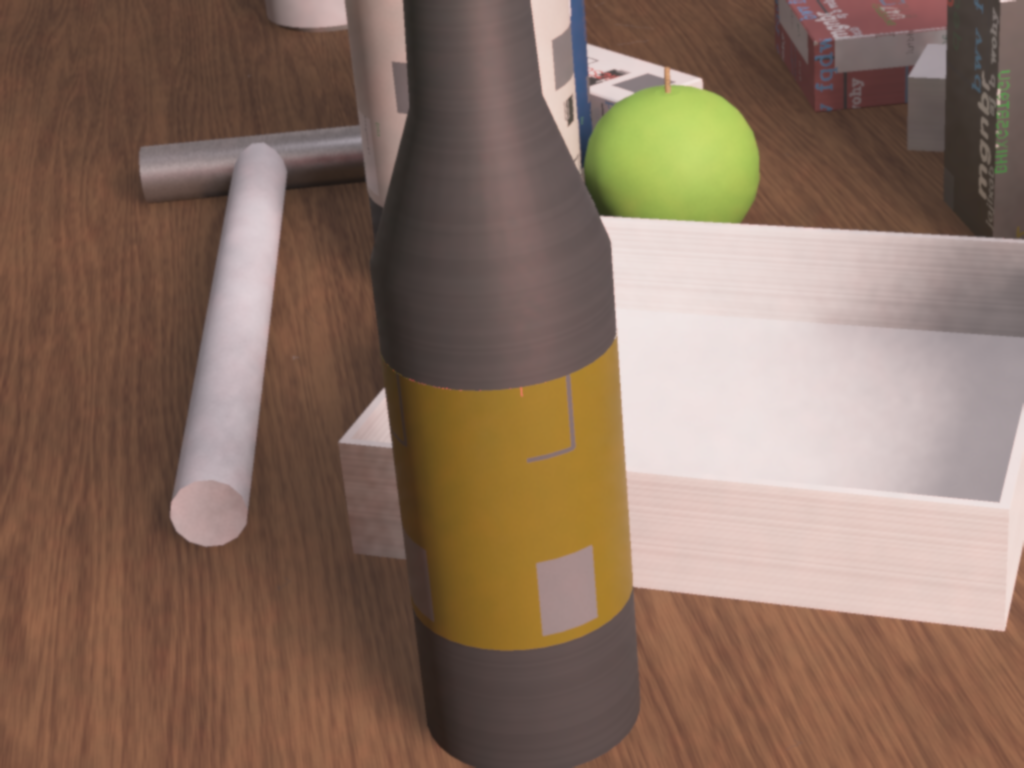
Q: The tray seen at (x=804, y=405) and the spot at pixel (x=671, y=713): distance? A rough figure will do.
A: roughly 0.18 m
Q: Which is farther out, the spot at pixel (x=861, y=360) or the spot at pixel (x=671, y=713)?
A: the spot at pixel (x=861, y=360)
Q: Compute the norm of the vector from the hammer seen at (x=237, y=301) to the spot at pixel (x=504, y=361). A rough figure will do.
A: roughly 0.30 m
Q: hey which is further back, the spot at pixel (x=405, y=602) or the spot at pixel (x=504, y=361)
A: the spot at pixel (x=405, y=602)
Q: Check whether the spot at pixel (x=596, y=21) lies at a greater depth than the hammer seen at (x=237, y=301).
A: yes
